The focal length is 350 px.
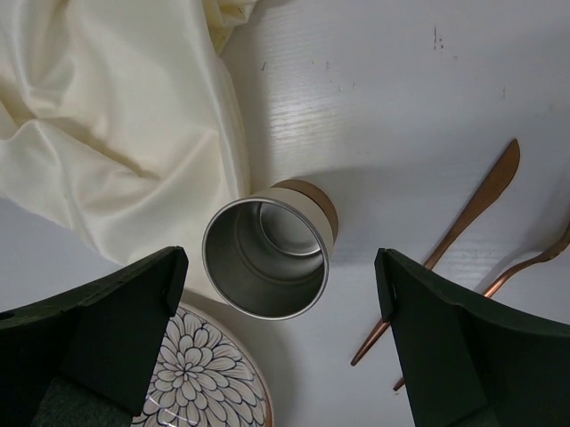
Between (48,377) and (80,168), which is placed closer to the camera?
(48,377)

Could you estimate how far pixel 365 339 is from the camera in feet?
0.96

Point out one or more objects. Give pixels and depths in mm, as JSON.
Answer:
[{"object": "cup", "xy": [265, 258], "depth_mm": 268}, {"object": "plate", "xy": [200, 374], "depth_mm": 343}, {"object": "knife", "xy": [463, 222], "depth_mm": 243}, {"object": "fork", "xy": [546, 255], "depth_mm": 230}]

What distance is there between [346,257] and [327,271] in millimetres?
85

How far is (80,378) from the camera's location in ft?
0.27

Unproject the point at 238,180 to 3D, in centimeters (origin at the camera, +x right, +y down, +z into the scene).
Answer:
(-4.0, -2.2, 25.5)

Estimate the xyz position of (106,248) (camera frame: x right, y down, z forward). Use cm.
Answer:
(-17.1, 3.5, 31.9)

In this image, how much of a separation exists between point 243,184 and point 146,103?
0.10 meters

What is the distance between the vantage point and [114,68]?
0.892ft

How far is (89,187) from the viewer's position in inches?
11.67

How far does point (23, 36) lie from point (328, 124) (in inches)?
10.26

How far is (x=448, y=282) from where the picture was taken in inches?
4.04

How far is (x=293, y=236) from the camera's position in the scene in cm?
27.5

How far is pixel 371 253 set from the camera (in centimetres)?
26.8

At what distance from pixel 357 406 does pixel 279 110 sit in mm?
266

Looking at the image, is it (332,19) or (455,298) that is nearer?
(455,298)

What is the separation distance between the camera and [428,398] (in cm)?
9.8
